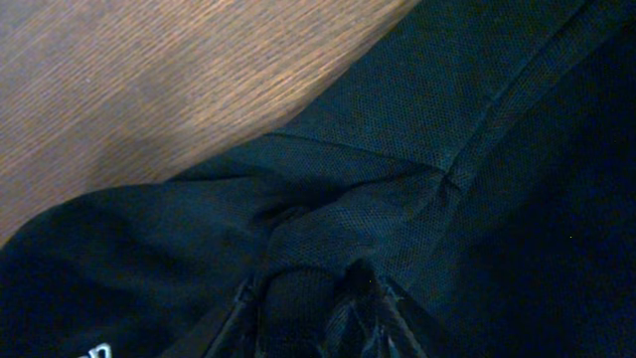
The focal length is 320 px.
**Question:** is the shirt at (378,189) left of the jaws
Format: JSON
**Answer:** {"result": false}

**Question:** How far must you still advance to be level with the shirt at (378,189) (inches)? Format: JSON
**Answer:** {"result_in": 1}

